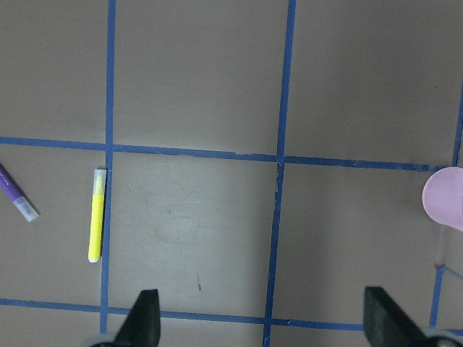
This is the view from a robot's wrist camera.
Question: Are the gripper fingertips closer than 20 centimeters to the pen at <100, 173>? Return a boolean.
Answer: false

